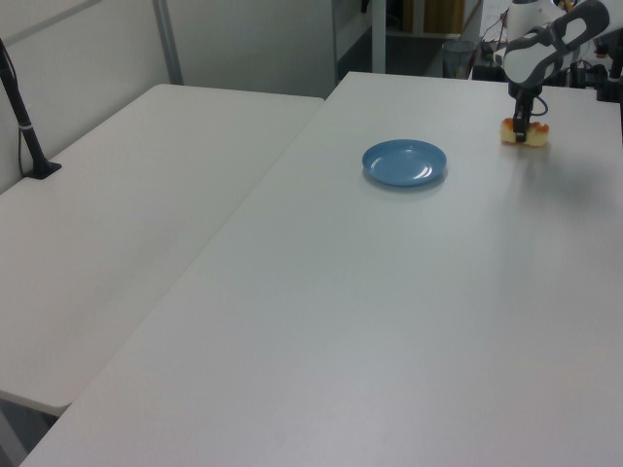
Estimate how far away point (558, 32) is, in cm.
107.3
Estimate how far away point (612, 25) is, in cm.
100.8
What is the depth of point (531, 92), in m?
1.34
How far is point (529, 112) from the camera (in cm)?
139.2
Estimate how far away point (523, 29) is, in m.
1.23
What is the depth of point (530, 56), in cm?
114.3
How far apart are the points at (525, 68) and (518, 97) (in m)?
0.21
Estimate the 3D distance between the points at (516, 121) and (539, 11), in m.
0.26
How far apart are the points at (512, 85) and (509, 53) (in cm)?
18.2
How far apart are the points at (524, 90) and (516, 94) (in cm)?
2.1
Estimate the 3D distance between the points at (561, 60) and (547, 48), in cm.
8.5
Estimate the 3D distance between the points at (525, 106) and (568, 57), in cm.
19.8
